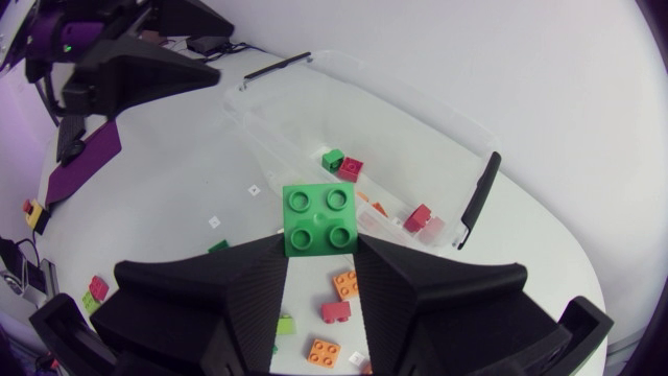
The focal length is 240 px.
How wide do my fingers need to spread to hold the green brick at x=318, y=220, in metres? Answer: 0.030
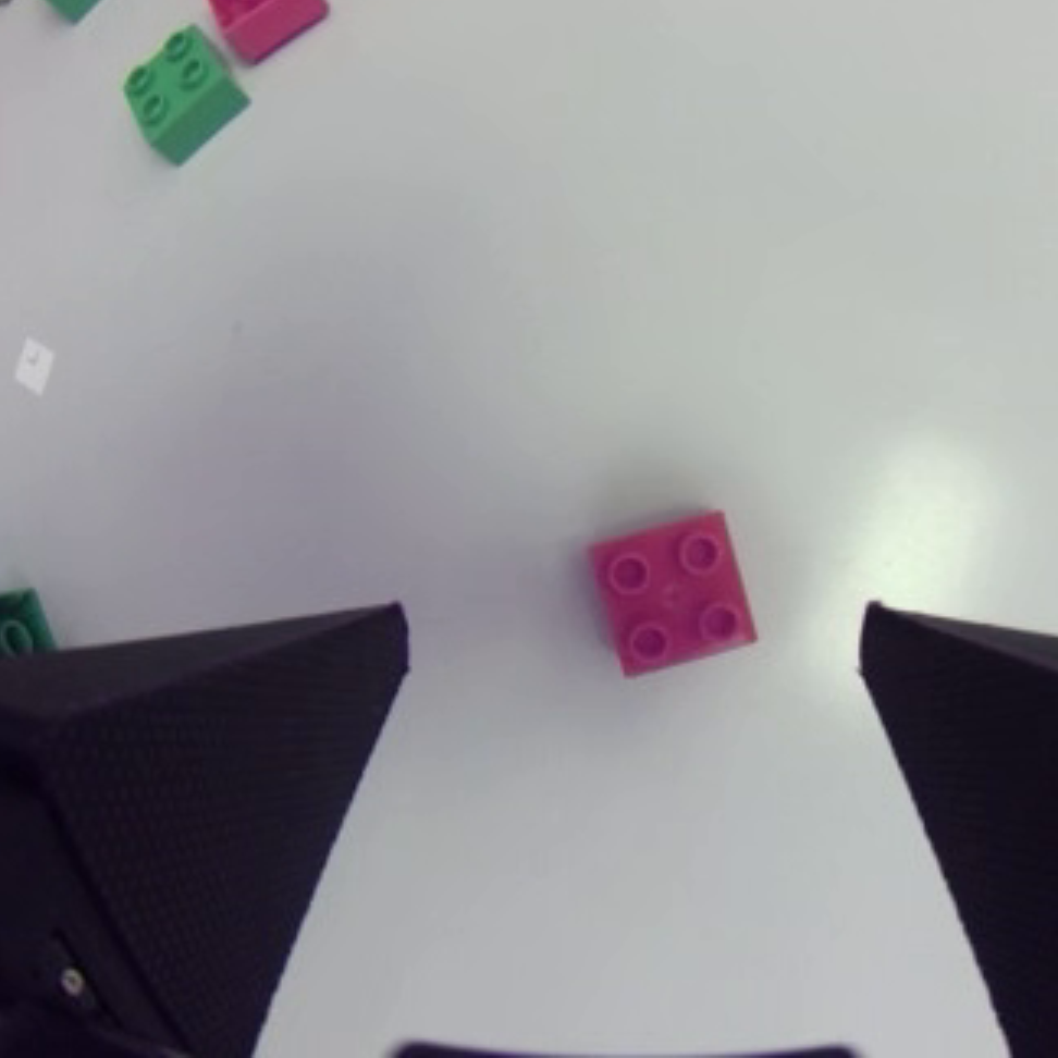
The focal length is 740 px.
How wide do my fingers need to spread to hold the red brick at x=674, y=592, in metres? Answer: 0.031
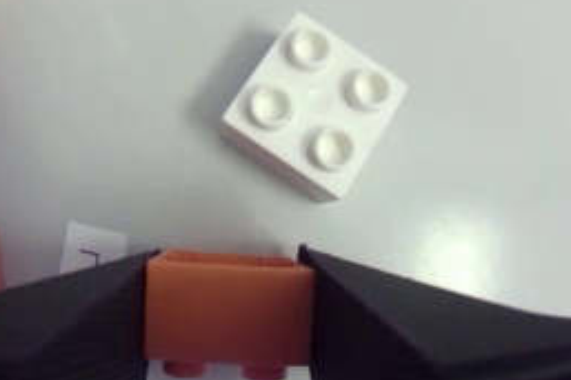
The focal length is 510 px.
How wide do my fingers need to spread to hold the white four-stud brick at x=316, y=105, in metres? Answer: 0.031
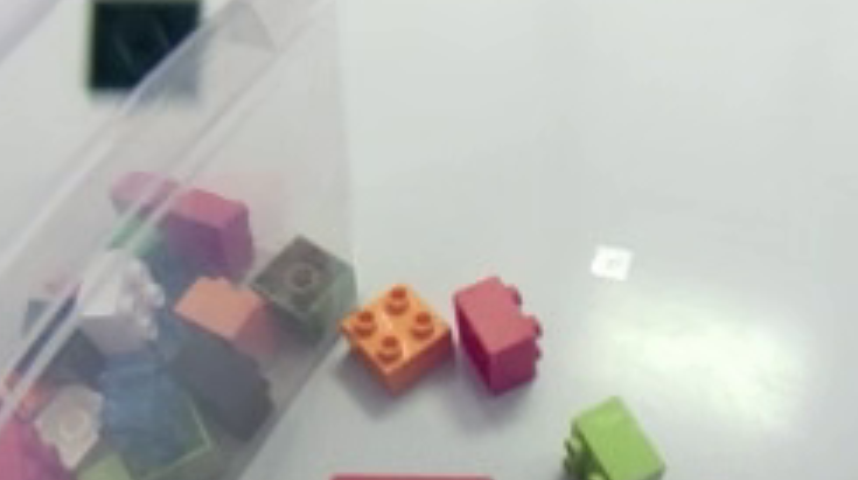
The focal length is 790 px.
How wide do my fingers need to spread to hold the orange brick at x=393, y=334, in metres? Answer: 0.035
